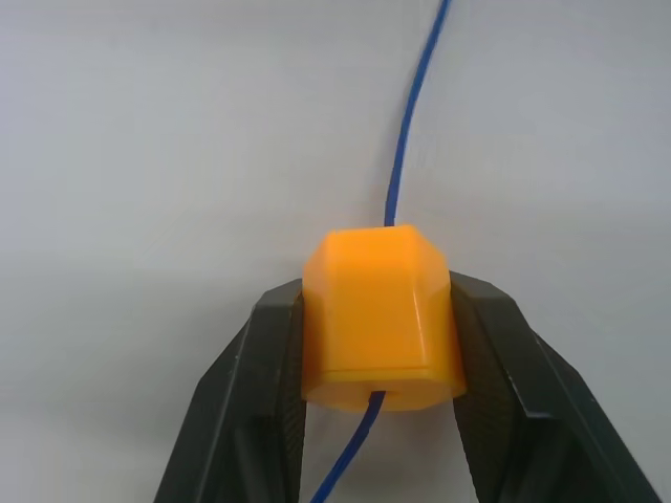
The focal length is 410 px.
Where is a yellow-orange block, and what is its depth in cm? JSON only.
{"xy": [379, 324], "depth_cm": 7.5}
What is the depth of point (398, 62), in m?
0.13
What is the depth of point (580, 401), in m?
0.06
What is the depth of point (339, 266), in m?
0.08
